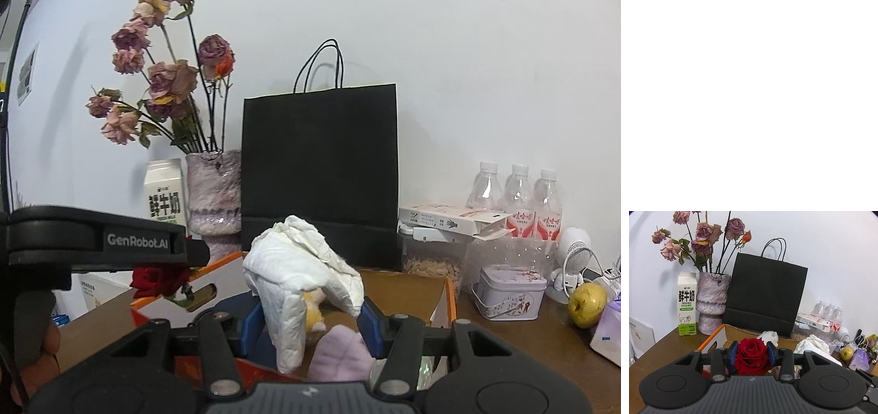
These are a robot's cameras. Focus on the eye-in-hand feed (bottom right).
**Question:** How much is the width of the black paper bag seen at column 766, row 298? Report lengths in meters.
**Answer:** 0.249 m

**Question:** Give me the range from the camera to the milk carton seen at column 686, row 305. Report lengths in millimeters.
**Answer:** 362 mm

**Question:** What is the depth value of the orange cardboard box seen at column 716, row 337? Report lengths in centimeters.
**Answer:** 33.4 cm

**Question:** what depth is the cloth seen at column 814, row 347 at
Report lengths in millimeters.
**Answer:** 145 mm

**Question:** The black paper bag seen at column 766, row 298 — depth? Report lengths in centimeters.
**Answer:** 39.0 cm

